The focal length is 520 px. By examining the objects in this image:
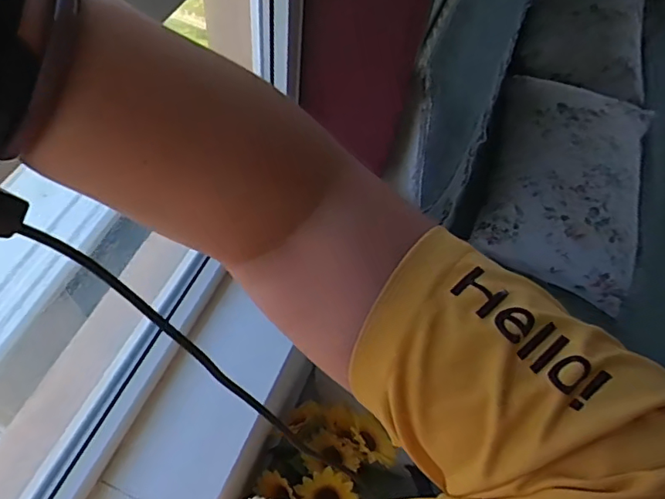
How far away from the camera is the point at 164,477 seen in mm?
628

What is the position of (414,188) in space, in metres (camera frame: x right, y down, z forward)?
(0.142, -0.108, 0.923)

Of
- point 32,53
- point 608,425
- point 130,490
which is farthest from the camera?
point 130,490

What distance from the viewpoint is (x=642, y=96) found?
154.6 centimetres

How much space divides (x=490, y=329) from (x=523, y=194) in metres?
1.115

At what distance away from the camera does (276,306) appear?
0.239 metres

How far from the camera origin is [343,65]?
0.787 meters

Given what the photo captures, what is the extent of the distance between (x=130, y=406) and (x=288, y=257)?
50.0 cm

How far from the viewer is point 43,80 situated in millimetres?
153

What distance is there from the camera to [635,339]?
129.3 centimetres

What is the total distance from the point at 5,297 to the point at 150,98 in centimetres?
74.6

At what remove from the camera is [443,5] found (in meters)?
0.854

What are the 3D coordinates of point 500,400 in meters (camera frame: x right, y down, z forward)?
(0.065, 0.059, 0.208)

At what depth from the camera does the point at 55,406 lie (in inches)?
25.76

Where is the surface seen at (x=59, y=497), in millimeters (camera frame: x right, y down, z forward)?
(-311, 282, 569)

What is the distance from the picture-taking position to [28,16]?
14.9 cm

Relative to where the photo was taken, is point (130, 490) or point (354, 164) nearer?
point (354, 164)

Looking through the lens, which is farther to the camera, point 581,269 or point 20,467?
point 581,269

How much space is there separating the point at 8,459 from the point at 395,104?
72.2cm

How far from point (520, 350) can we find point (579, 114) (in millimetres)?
1313

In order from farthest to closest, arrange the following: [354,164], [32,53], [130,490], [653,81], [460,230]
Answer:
[653,81], [460,230], [130,490], [354,164], [32,53]

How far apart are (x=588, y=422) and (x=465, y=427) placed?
4.5 centimetres

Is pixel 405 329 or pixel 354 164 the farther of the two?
pixel 354 164
